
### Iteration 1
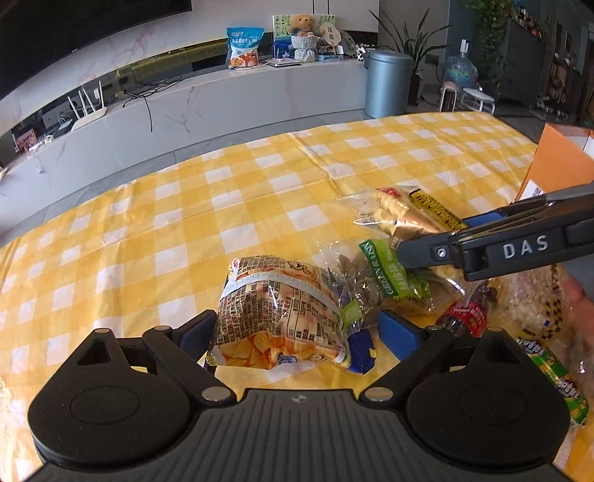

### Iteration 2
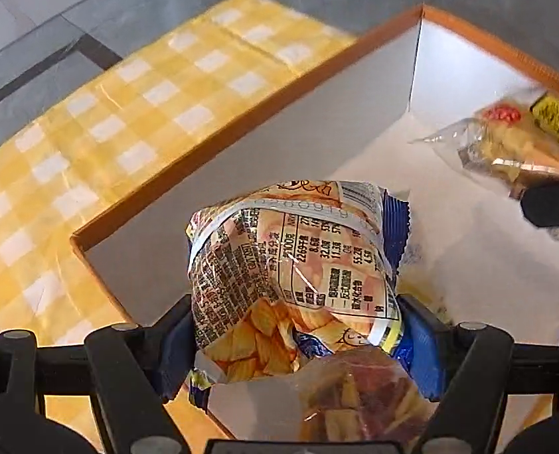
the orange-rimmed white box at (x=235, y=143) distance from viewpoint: 0.266 m
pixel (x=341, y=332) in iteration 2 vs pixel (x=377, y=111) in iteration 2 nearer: pixel (x=341, y=332) in iteration 2
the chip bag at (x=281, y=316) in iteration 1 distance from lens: 0.132 m
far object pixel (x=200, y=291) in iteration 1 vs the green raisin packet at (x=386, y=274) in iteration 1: pixel (x=200, y=291) in iteration 1
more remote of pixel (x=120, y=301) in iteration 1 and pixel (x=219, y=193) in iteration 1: pixel (x=219, y=193) in iteration 1
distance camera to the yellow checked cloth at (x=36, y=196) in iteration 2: 0.373 m
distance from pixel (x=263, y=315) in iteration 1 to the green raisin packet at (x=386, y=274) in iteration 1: 0.078 m
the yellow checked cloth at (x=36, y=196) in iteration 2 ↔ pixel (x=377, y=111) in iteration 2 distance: 0.281 m
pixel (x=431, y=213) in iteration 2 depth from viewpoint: 0.339 m
